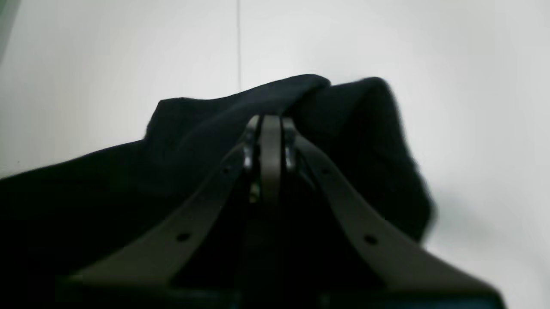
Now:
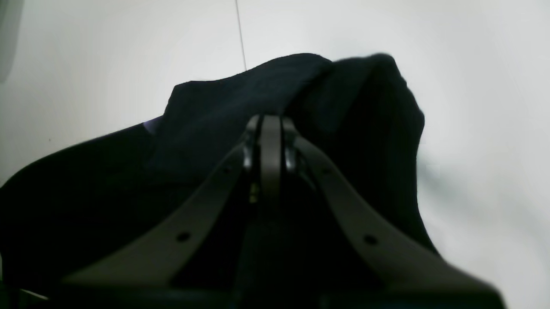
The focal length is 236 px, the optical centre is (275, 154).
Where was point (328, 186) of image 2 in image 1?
on the gripper
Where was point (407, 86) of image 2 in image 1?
[417, 163]
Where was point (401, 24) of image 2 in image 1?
[413, 95]
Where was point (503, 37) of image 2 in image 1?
[521, 125]
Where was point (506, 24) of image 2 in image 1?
[524, 111]
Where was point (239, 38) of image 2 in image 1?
[237, 83]
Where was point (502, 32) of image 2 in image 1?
[520, 119]
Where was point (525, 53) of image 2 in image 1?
[544, 145]
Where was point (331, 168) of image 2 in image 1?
on the gripper
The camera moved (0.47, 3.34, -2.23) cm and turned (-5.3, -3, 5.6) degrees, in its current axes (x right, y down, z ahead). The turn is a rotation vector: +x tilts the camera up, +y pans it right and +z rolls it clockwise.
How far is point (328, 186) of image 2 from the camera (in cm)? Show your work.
In image 1: it moves with the camera, so can't triangulate
Depth by eye ≈ 7.6 cm
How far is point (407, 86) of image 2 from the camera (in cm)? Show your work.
In image 1: (417, 163)
Lens distortion: small
Without the rotation = (417, 163) rotated by (5.3, 3, -5.6) degrees = (434, 126)
Shift in y = 126 − 86 = 40 px
Pixels from centre = 126 − 154 = -28 px
Depth = (focal length × move down − pixels from centre × move ahead) / shift = (236 × 3.34 − (-28) × (-2.23)) / 40 = (788.24 − 62.44) / 40 = 725.8 / 40 = 18.1 cm
